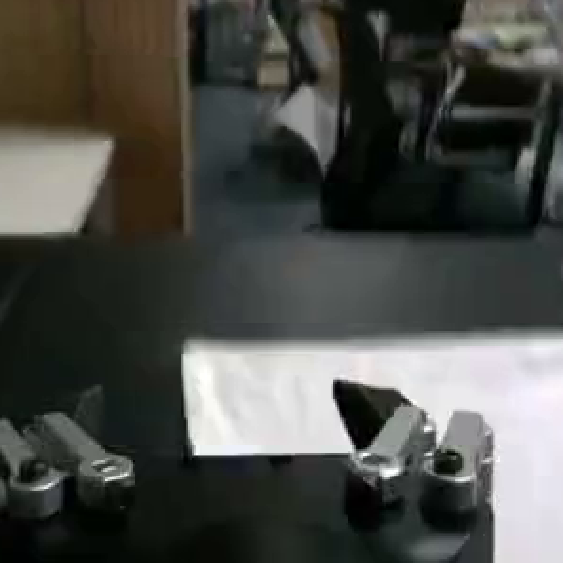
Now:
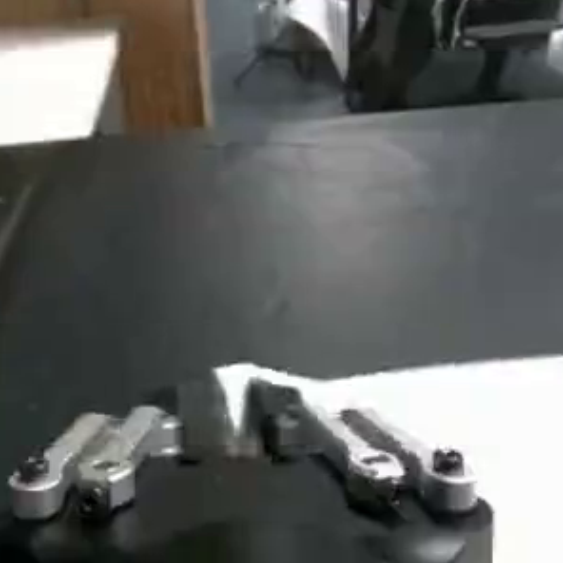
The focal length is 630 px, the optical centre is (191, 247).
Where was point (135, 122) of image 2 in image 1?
[123, 214]
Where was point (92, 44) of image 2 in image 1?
[89, 150]
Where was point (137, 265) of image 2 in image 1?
[97, 342]
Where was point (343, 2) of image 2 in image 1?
[332, 111]
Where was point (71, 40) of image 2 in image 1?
[71, 144]
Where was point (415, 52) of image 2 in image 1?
[380, 172]
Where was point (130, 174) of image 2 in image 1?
[103, 268]
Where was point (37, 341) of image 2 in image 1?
[13, 392]
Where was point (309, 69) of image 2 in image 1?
[298, 169]
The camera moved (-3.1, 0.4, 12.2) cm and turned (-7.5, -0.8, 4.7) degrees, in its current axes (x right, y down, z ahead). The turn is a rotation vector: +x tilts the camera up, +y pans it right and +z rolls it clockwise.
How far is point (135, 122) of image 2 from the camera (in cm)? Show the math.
Same point in image 1: (123, 214)
Lens distortion: small
Corrected for the turn = (123, 214) rotated by (7.5, 0.8, -4.7) degrees = (125, 136)
Parallax in y = 136 - 122 = 14 px
Pixels from centre = 136 - 247 = -111 px
Depth = (focal length · move down - pixels from centre · move ahead) / parallax = (630 · 0.4 - (-111) · 12.2) / 14 = (252 - (-1354.2)) / 14 = 1606.2 / 14 = 114.7 cm
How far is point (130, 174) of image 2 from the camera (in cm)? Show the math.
Same point in image 1: (103, 268)
Lens distortion: small
Corrected for the turn = (103, 268) rotated by (7.5, 0.8, -4.7) degrees = (110, 192)
Parallax in x = 110 - 130 = -20 px
Pixels from centre = 110 - 191 = -81 px
Depth = (focal length · move right - pixels from centre · move ahead) / parallax = (630 · (-3.1) - (-81) · 12.2) / (-20) = (-1953 - (-988.2)) / (-20) = -964.8 / (-20) = 48.2 cm
